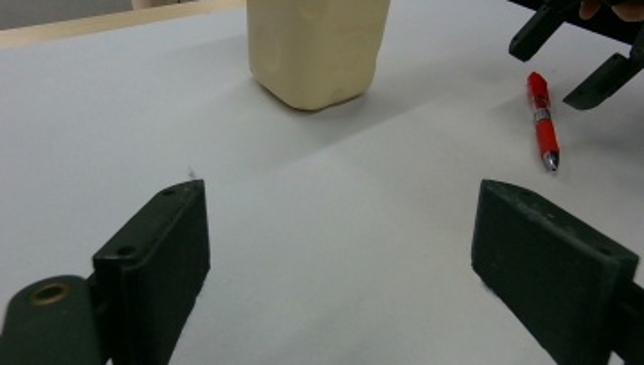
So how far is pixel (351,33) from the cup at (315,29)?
29 mm
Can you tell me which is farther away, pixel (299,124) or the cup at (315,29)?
Pixel (299,124)
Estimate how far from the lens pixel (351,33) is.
262 mm
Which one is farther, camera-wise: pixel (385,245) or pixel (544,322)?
Pixel (385,245)
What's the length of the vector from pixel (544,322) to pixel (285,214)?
162 mm
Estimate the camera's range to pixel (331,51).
260 mm
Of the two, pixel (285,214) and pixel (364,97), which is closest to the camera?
Pixel (285,214)
